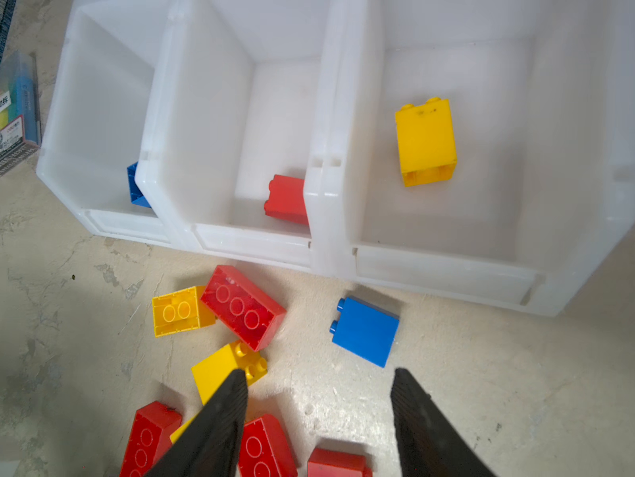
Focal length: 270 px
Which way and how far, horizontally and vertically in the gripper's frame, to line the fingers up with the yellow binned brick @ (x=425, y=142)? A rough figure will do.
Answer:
0.07 meters to the right; 0.06 meters up
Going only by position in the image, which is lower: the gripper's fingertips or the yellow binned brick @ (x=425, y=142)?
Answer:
The gripper's fingertips
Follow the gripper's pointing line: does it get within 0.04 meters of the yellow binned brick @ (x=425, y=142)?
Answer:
No
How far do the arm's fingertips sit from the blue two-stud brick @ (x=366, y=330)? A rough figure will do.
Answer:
0.10 meters
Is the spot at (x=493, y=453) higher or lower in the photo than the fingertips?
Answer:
Lower
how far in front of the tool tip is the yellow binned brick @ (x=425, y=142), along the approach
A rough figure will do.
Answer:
0.11 meters
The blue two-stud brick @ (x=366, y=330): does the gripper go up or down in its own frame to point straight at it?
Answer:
Down
